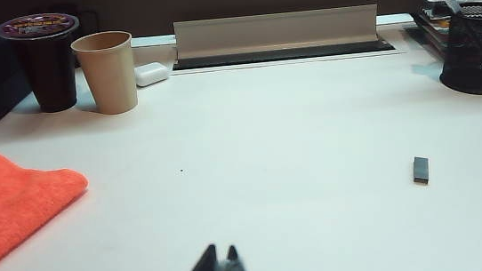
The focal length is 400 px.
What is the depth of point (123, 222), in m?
0.355
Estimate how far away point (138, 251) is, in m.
0.325
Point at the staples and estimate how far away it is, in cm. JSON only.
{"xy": [421, 171], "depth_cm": 38.3}
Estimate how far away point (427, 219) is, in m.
0.333
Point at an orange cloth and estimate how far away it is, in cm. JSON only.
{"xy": [8, 199], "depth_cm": 37.8}
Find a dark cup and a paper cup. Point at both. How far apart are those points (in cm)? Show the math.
Dark cup: pixel (43, 60), depth ~ 50.5 cm
Paper cup: pixel (106, 71), depth ~ 50.3 cm
Gap in the image plane ~ 8.0 cm
Depth gap = 50.5 - 50.3 = 0.2 cm
Total distance = sqrt(gap in the image plane**2 + depth gap**2) = sqrt(8.0**2 + 0.2**2) = 8.0 cm
